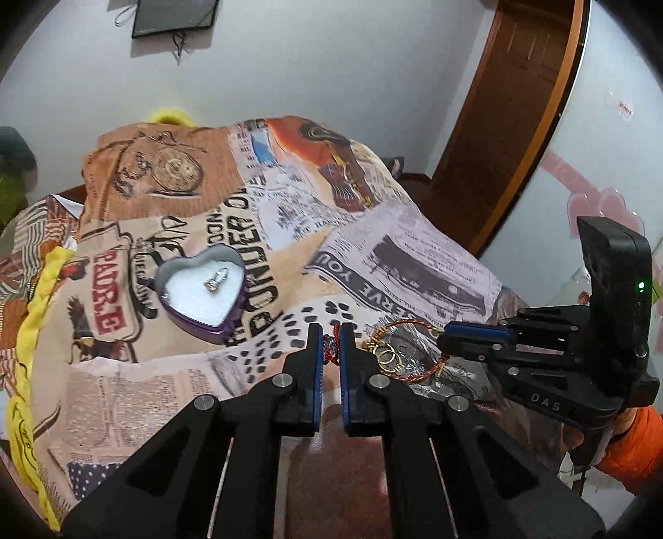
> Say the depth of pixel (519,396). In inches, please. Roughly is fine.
4 in
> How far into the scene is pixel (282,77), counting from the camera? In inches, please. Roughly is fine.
42 in
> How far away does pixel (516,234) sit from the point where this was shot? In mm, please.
994 mm
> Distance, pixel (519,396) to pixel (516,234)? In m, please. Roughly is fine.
1.22 m
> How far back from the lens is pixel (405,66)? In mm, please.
1258 mm
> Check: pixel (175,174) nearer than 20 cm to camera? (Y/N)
N
